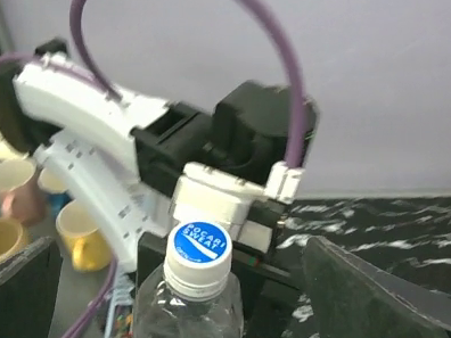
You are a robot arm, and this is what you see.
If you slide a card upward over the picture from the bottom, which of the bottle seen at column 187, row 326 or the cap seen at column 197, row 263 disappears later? the cap
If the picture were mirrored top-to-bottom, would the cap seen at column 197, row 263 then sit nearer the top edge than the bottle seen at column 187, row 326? no
